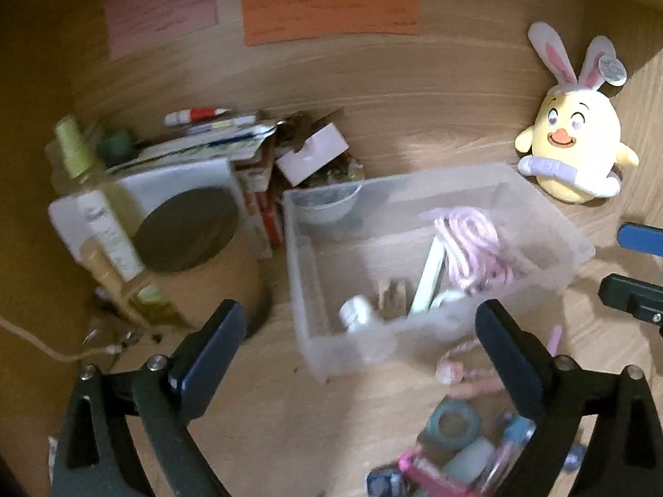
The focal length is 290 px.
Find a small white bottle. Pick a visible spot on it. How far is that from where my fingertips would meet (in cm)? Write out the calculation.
Where the fingertips would meet: pixel (360, 297), depth ≈ 13.1 cm
Small white bottle: pixel (359, 315), depth ≈ 21.6 cm
Forward = object depth - fingertip depth = 21.6 - 13.1 = 8.5 cm
Right of the fingertips ≈ -0.1 cm
Down from the fingertips ≈ 3.8 cm
Distance = √(forward² + right² + down²) = √(8.5² + (-0.1)² + 3.8²) = 9.3 cm
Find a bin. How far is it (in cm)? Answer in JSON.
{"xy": [301, 275], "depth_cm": 20.0}
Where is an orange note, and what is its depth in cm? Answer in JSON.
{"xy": [331, 16], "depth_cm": 26.4}
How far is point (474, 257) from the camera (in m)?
0.260
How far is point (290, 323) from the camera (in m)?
0.247
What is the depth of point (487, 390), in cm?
18.7
